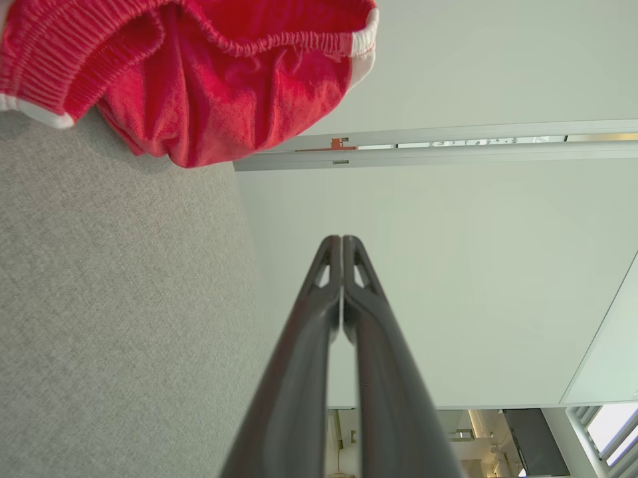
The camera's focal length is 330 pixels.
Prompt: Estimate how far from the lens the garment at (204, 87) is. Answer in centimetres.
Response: Its depth is about 17.2 cm.

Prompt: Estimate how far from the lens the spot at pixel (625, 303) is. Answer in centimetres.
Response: Its depth is about 81.2 cm.

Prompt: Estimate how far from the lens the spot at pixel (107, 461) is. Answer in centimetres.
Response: Its depth is about 18.7 cm.

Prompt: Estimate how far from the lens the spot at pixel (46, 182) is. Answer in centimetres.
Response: Its depth is about 15.2 cm.

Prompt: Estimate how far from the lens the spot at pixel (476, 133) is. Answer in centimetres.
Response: Its depth is about 64.7 cm.

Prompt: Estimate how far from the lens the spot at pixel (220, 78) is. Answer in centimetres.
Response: Its depth is about 17.8 cm.

